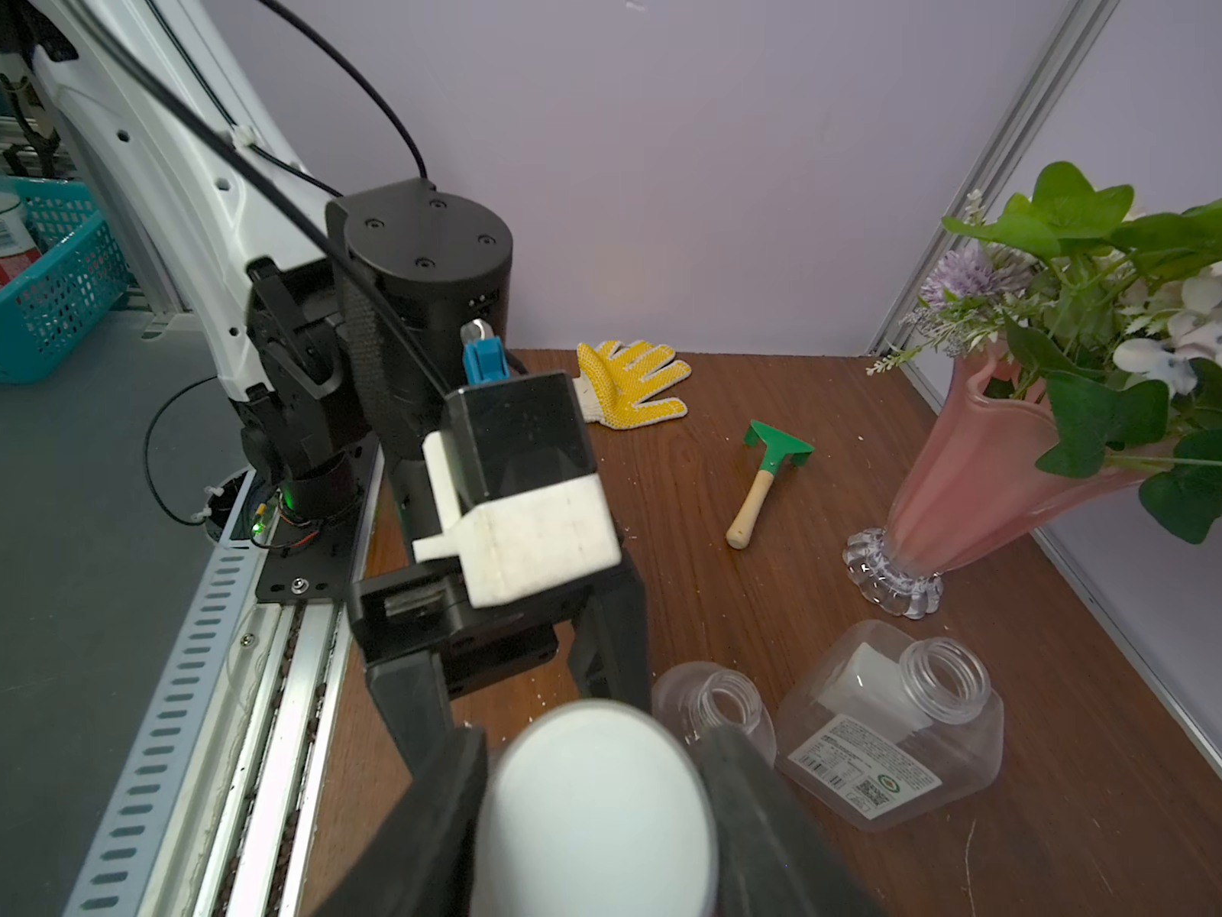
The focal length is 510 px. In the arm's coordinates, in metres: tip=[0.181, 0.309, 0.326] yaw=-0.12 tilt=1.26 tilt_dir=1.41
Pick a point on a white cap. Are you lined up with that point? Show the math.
White cap: pixel (596, 803)
Spot straight below the gripper: (574, 755)
Offset right in the picture ≈ 0.002 m
Offset up in the picture ≈ -0.010 m
Picture right, in the arm's axes = (cos(yaw), sin(yaw)) = (cos(-0.12), sin(-0.12)) = (0.993, -0.120)
Picture up, in the arm's axes = (-sin(yaw), cos(yaw)) = (0.120, 0.993)
Move = offset right × picture right + offset up × picture up = 0.002 × (0.993, -0.120) + (-0.010) × (0.120, 0.993) = (0.001, -0.010) m
Goal = tip + move = (0.181, 0.309) + (0.001, -0.010) = (0.182, 0.299) m
Distance to move = √(0.001² + (-0.010)²) = 0.010 m
Lined up (within 0.02 m)? 0.010 < 0.02, so yes
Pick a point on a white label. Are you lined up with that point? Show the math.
White label: pixel (845, 758)
Spot straight below the gripper: (574, 755)
Offset right in the picture ≈ 0.204 m
Offset up in the picture ≈ 0.080 m
Picture right, in the arm's axes = (cos(yaw), sin(yaw)) = (cos(-0.12), sin(-0.12)) = (0.993, -0.120)
Picture up, in the arm's axes = (-sin(yaw), cos(yaw)) = (0.120, 0.993)
Move = offset right × picture right + offset up × picture up = 0.204 × (0.993, -0.120) + 0.080 × (0.120, 0.993) = (0.212, 0.055) m
Goal = tip + move = (0.181, 0.309) + (0.212, 0.055) = (0.393, 0.364) m
Distance to move = √(0.212² + 0.055²) = 0.219 m
Lined up (within 0.02 m)? 0.219 ≥ 0.02, so no
